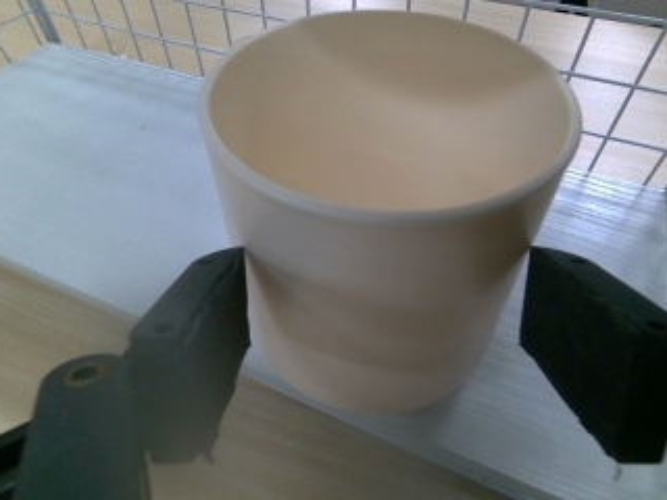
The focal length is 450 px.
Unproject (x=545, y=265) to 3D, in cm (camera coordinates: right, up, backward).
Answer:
(4.3, -0.3, -9.0)

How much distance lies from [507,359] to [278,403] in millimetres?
82

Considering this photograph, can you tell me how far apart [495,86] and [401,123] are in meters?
0.044

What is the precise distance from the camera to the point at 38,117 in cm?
26.0

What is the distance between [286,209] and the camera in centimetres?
7.3

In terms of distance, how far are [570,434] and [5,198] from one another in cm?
25.5

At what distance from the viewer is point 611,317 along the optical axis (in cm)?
7.1

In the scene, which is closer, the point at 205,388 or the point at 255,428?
the point at 205,388

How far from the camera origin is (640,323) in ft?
0.221

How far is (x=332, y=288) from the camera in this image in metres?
0.082

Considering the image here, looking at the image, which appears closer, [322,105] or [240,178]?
[240,178]

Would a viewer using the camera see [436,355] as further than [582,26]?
No

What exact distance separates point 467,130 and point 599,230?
0.094m

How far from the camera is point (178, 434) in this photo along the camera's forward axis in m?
0.072

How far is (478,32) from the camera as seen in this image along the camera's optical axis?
11.7 cm

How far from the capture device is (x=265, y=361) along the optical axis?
15.4cm

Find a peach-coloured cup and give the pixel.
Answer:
(388, 196)

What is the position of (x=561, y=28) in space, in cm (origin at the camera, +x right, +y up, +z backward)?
(18.6, 18.1, -36.2)
